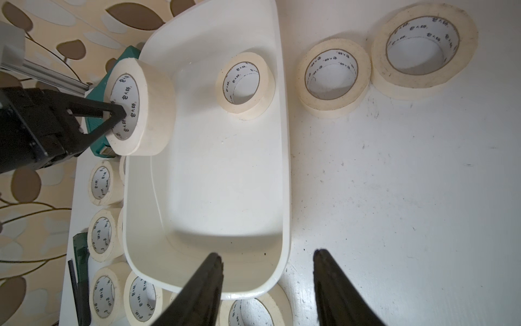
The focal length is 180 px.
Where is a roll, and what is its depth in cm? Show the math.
Pixel: (438, 23)
Opposite edges: (392, 18), (448, 80)
Span in the image = √((448 − 392)² + (80 − 18)²) = 84 px
True span ≈ 11.4 cm
Distance = focal length × true span / span in the image = 180 × 11.4 / 84 = 24.4 cm
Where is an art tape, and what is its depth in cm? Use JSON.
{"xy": [245, 84], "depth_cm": 38.7}
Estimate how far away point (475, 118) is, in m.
0.24
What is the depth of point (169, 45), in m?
0.39
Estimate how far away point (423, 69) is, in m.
0.27
